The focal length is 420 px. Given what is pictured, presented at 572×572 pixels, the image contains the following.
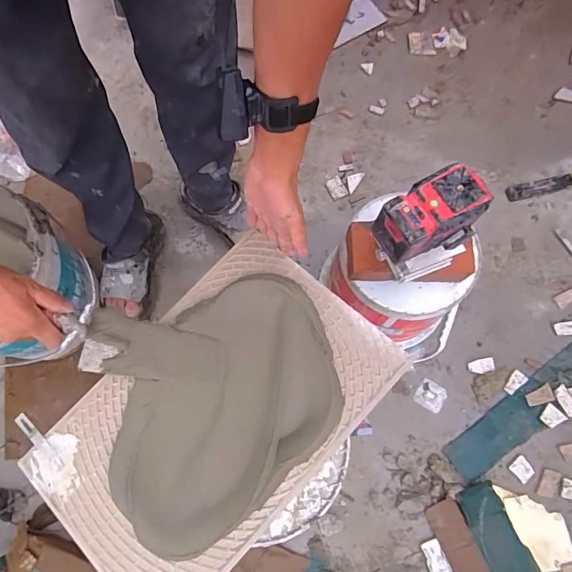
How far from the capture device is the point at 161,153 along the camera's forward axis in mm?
1165

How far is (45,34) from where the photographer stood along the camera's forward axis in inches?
18.61

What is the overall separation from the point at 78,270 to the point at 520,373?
40.28 inches

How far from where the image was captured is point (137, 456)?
0.528 m

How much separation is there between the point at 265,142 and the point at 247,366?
0.286 meters

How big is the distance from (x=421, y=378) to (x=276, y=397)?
0.558 metres

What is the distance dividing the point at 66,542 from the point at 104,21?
143.6 cm

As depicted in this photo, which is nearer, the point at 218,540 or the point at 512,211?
the point at 218,540

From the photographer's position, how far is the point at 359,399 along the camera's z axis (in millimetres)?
576

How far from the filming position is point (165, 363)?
0.554 meters

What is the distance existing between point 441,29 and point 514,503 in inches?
50.09

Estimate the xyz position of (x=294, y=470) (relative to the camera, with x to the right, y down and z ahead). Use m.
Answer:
(0.008, 0.238, 0.538)

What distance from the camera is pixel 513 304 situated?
3.705ft

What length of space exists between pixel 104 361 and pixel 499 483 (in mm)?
869

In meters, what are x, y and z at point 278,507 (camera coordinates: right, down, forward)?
(-0.012, 0.286, 0.535)

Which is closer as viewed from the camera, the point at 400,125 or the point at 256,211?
the point at 256,211

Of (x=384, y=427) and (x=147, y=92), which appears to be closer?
(x=384, y=427)

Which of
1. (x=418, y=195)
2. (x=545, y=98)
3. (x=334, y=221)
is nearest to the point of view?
(x=418, y=195)

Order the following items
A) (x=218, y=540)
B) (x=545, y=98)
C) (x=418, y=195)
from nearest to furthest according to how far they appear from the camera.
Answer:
(x=218, y=540) → (x=418, y=195) → (x=545, y=98)

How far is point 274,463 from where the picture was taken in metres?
0.527

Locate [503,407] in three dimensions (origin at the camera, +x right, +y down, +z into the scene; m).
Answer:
(0.477, 0.275, 1.005)

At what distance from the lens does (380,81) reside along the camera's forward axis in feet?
4.171

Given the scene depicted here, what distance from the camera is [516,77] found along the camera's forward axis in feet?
4.479
